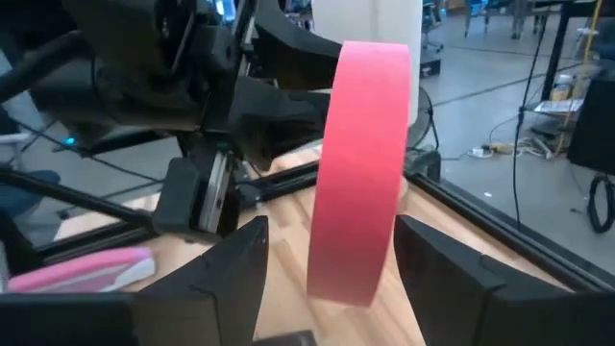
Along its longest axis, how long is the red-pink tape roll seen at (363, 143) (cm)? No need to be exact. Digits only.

9

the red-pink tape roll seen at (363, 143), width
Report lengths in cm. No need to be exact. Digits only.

2

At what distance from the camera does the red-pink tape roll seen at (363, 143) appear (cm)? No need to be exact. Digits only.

8

